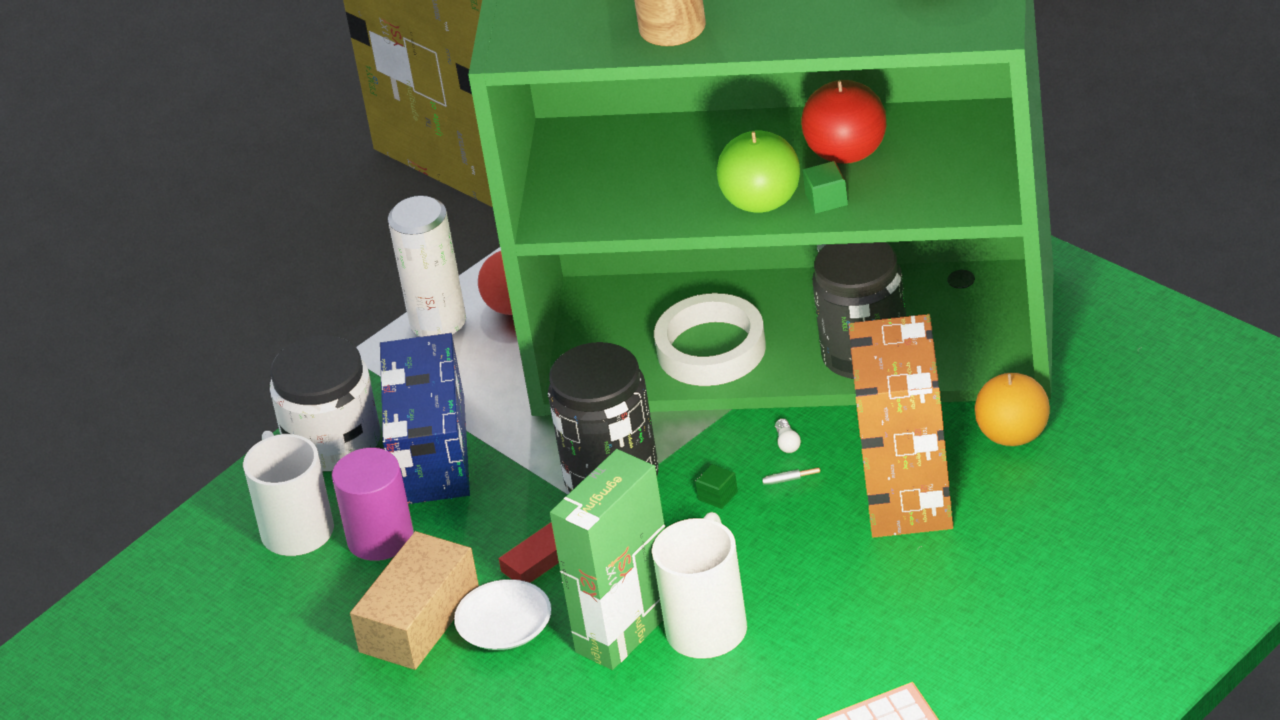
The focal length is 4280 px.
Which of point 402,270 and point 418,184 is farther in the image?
point 418,184

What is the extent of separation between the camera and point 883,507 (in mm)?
3650

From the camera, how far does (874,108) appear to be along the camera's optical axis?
3707 mm

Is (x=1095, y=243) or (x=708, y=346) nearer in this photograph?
(x=708, y=346)

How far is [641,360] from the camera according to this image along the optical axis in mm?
3864

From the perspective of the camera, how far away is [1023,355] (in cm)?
380.7

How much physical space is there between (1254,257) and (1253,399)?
1.586 meters

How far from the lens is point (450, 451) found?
3738 mm

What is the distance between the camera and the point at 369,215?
5.585 metres

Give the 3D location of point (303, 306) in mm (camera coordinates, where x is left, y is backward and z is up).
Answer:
(430, -5460, 68)

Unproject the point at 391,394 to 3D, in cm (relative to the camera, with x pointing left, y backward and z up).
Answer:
(21.9, -377.1, -3.0)

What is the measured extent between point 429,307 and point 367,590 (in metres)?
0.328

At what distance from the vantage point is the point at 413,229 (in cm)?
385.4

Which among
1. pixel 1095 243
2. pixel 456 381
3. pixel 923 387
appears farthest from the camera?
pixel 1095 243

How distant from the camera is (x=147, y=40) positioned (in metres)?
5.939

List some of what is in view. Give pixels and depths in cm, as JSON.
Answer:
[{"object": "bulb", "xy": [787, 437], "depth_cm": 375.5}, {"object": "box", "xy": [901, 425], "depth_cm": 358.9}]

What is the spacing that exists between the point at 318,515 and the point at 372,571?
69 millimetres

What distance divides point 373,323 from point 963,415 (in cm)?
175.8
